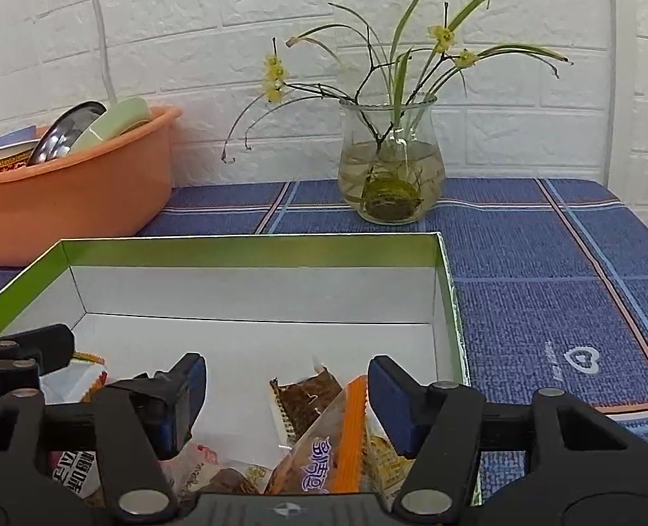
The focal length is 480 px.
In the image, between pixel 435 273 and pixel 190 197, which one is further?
pixel 190 197

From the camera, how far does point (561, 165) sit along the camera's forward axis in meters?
0.56

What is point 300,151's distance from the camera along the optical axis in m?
0.60

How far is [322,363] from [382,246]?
0.08 metres

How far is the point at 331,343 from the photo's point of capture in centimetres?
31.3

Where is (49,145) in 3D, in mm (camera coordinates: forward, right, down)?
(395, -260, -111)

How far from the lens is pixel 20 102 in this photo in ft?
2.02

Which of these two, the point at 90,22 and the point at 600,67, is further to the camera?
the point at 90,22

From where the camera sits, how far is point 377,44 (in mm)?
522

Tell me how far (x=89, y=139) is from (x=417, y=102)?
0.31 metres

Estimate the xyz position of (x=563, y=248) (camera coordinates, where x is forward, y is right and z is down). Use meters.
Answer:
(0.403, 0.220, -0.012)

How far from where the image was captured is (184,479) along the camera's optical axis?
17.4 cm

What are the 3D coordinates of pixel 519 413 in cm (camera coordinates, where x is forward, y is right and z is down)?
(8.7, 3.9, 3.0)

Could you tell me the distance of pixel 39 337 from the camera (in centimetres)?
16.4

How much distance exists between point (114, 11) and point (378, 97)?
38.4 cm

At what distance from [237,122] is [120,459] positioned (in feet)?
1.89

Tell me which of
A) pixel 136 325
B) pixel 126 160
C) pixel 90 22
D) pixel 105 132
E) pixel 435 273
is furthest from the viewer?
pixel 90 22

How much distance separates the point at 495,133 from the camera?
1.812 ft

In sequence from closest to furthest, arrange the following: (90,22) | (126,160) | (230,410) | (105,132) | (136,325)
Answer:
(230,410) < (136,325) < (105,132) < (126,160) < (90,22)

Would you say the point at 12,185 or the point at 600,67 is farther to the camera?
the point at 600,67

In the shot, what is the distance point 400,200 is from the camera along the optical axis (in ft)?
1.52

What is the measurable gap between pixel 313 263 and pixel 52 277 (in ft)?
0.64

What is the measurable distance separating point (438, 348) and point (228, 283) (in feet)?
0.48
